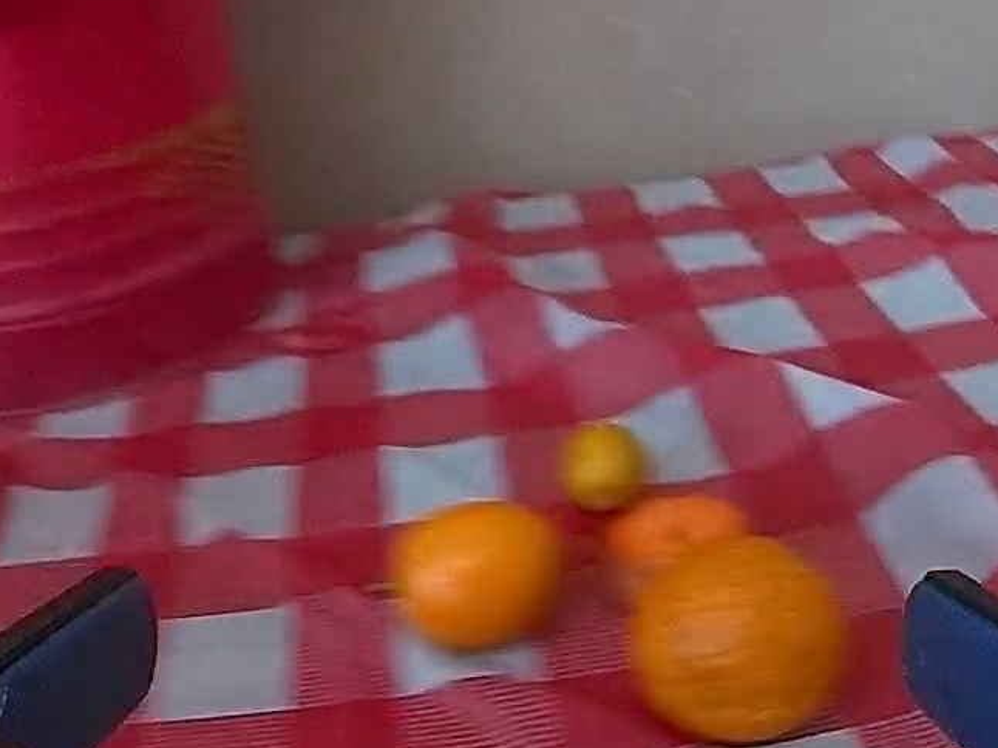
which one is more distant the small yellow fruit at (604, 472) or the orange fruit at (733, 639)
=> I'd go with the small yellow fruit.
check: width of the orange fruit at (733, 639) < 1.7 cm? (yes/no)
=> No.
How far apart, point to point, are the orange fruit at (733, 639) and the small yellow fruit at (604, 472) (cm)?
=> ~8.5 cm
